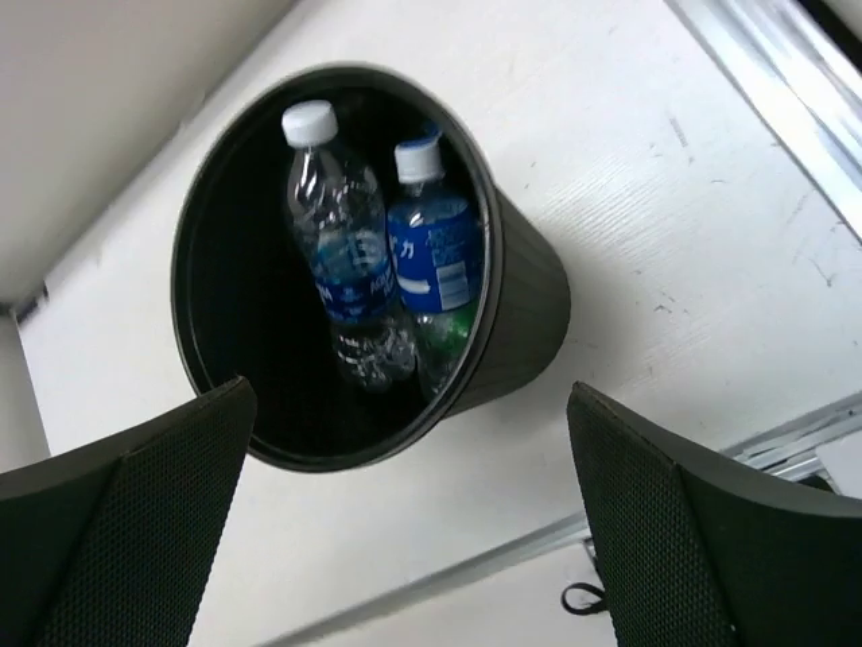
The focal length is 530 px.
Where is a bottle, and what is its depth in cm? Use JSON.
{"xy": [337, 209], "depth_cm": 34.3}
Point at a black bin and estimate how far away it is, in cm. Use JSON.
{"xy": [249, 317], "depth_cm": 40.4}
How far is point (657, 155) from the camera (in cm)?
46.9
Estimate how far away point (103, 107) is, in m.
0.71
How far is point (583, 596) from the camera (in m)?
0.48
